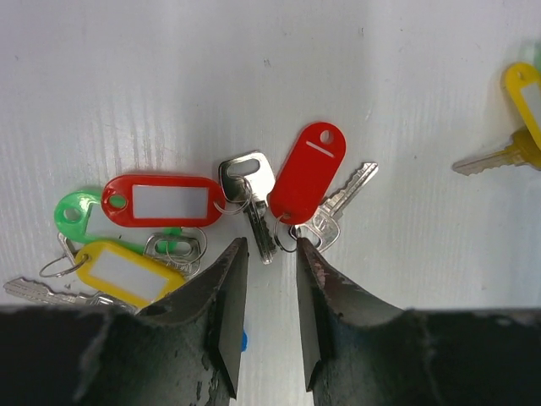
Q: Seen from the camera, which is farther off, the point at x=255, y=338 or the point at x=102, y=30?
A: the point at x=255, y=338
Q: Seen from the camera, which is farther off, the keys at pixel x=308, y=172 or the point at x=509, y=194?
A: the point at x=509, y=194
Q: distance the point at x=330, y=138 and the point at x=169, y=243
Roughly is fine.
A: 3 in
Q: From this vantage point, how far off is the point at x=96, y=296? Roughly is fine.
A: 6 in
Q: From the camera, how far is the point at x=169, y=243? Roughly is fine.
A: 6 in
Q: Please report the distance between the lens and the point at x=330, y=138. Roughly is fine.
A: 6 in
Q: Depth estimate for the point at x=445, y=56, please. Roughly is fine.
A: 6 in
